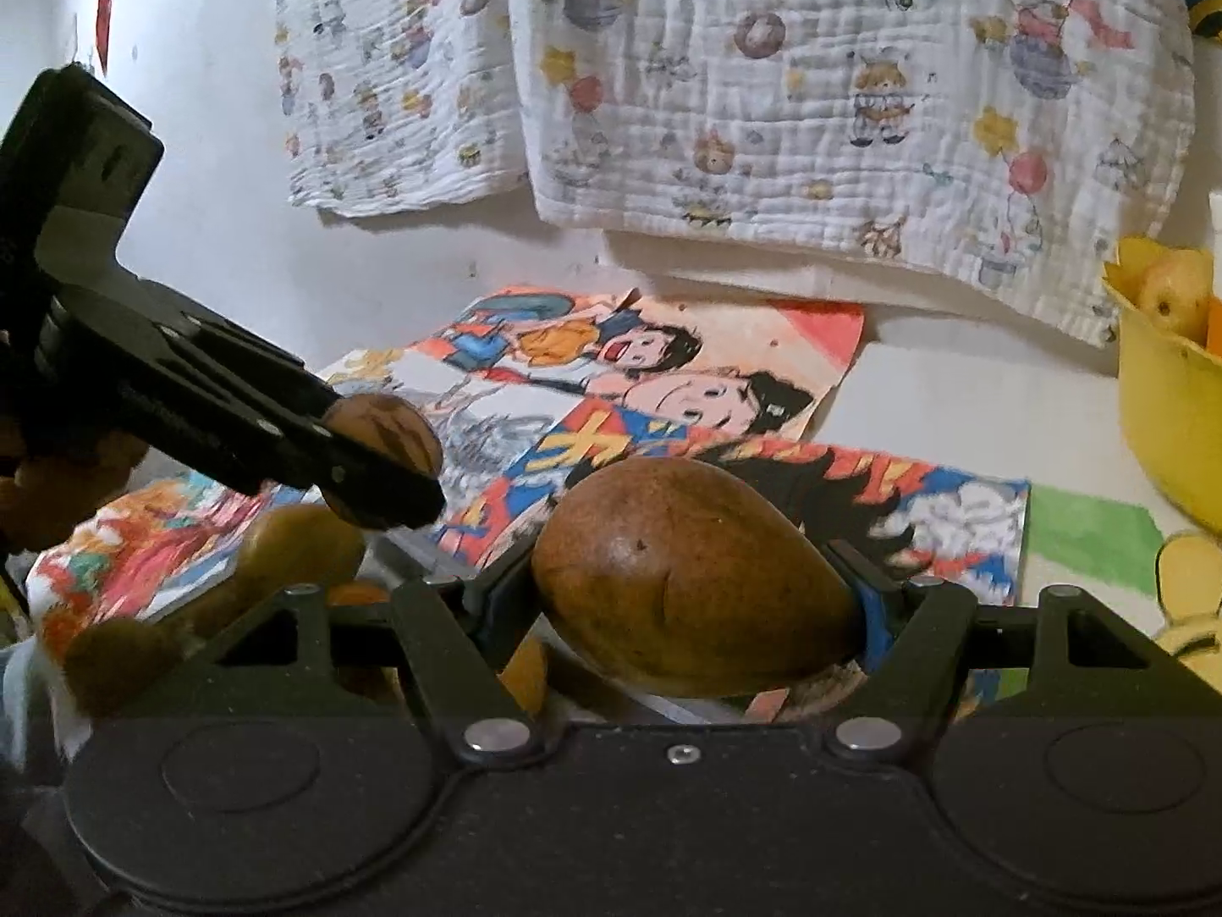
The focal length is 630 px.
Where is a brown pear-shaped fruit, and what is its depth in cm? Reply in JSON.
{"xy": [665, 566], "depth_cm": 10.7}
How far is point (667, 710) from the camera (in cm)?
18.0
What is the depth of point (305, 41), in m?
0.60
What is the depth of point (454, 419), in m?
0.41
